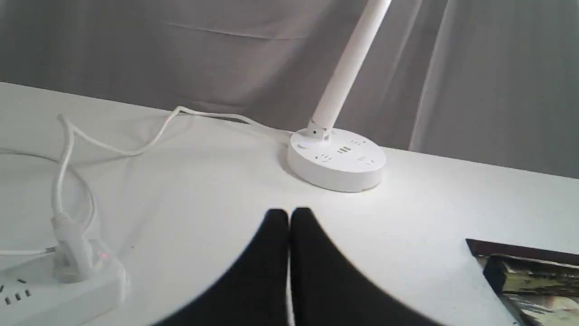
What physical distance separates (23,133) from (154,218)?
27.8 centimetres

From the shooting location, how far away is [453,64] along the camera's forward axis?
56.02 inches

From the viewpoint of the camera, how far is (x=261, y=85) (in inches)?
60.33

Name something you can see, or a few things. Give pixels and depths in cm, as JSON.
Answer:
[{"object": "fan", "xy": [529, 276], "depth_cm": 42.5}, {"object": "white power strip", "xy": [54, 285], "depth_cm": 30.6}]

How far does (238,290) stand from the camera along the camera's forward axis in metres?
0.073

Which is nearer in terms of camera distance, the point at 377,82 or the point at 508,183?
the point at 508,183

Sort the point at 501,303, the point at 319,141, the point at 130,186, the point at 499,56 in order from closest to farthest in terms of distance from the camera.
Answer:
the point at 501,303, the point at 130,186, the point at 319,141, the point at 499,56

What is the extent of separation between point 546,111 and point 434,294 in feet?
4.305

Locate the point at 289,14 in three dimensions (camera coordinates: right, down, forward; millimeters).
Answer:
(17, -439, 1433)

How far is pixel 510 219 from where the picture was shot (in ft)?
1.826

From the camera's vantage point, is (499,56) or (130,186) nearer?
(130,186)

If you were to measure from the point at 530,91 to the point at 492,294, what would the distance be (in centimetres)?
123.3

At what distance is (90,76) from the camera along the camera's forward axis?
1.539m

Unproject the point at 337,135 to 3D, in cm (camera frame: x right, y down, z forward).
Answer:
(8.6, -0.7, 66.2)

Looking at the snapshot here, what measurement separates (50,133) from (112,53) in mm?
1007

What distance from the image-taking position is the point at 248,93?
5.089 feet

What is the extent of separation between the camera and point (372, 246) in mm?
464

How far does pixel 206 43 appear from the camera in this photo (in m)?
1.490
